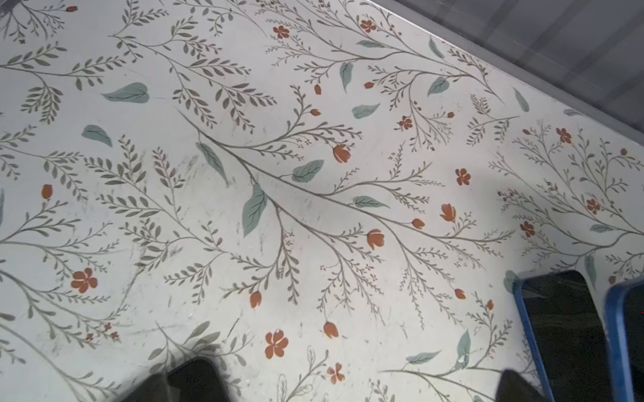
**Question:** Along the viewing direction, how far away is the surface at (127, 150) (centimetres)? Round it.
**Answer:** About 26 cm

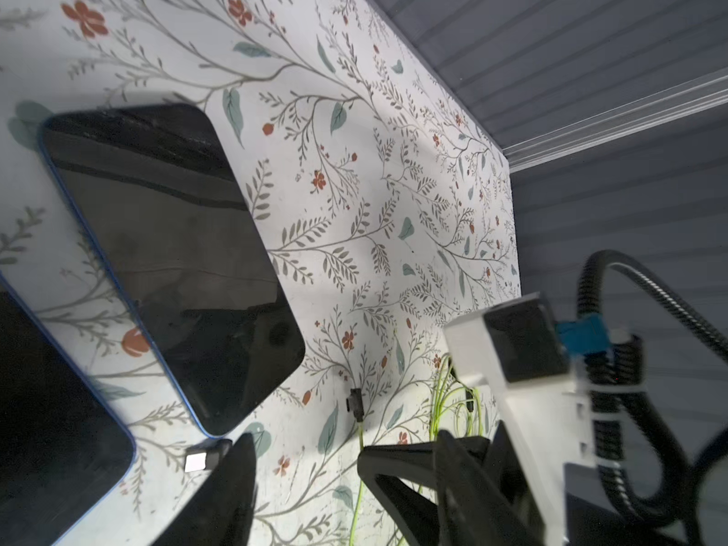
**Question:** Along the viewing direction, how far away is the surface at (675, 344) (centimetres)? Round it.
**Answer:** About 51 cm

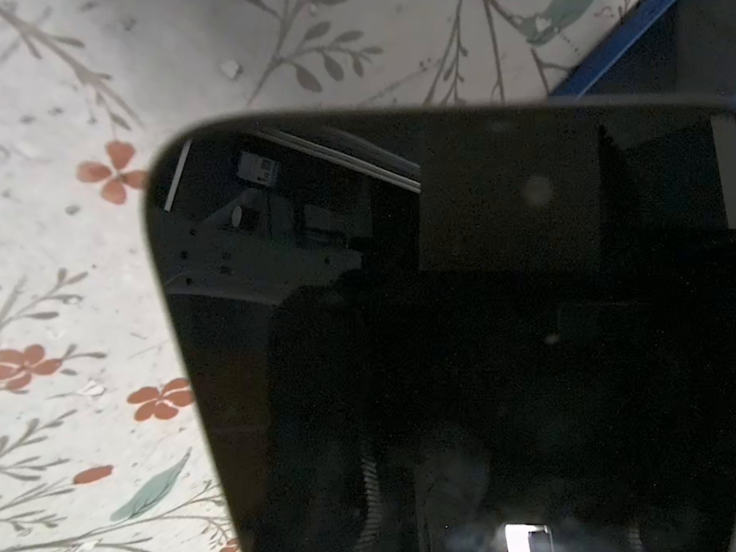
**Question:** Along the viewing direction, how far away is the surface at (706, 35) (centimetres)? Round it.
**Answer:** About 17 cm

